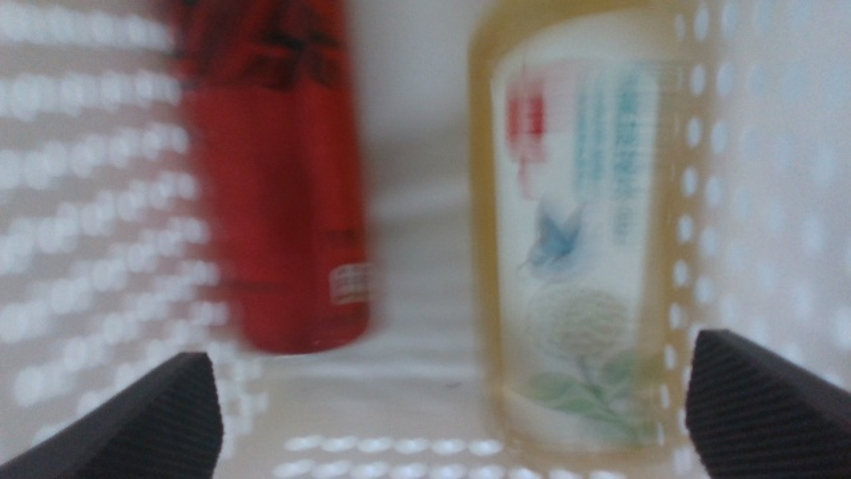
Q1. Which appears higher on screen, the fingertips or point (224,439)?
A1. The fingertips.

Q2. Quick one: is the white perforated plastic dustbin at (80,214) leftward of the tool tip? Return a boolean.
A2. True

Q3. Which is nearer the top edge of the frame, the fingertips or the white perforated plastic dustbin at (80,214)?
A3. The white perforated plastic dustbin at (80,214).

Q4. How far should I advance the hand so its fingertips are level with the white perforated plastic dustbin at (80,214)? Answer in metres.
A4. Approximately 0.102 metres.

